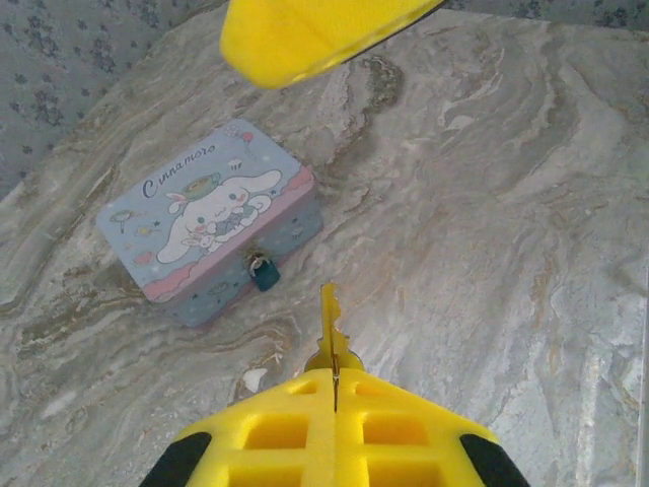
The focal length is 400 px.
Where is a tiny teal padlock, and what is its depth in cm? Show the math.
Pixel: (265, 272)
Opposite edges: (251, 278), (273, 262)
Span in pixels = sqrt((273 - 251)**2 + (278 - 262)**2) = 27 px
True span ~ 2.5 cm
Distance from the camera = focal length * true span / span in pixels = 400 * 2.5 / 27 = 37.0 cm
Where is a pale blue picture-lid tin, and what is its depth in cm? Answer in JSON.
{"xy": [204, 203], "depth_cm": 35.6}
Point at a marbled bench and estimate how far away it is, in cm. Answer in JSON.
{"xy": [487, 203], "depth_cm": 40.8}
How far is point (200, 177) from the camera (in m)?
0.37
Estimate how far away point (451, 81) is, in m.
0.51
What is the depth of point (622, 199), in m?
0.39
